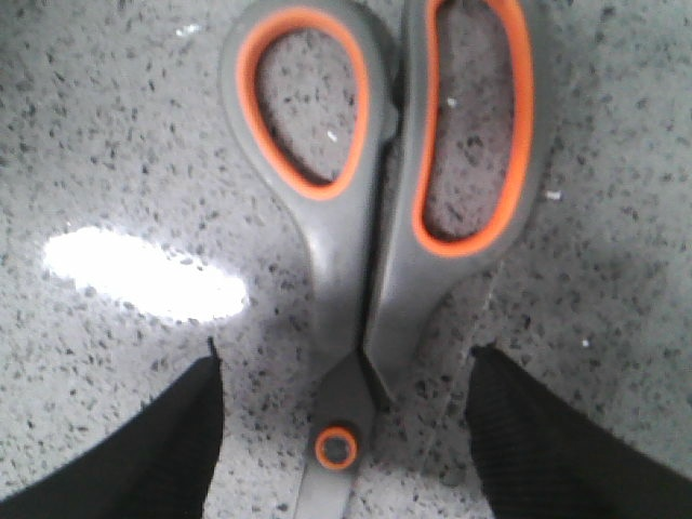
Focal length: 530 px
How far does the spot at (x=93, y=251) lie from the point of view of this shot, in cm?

Around 13.8 centimetres

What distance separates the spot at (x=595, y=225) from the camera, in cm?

Around 13.6 centimetres

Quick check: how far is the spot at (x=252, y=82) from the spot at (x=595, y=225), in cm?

Around 9.3 centimetres

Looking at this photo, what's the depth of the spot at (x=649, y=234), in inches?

Around 5.4 inches

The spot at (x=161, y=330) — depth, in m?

Around 0.140 metres

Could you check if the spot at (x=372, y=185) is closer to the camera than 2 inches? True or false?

False

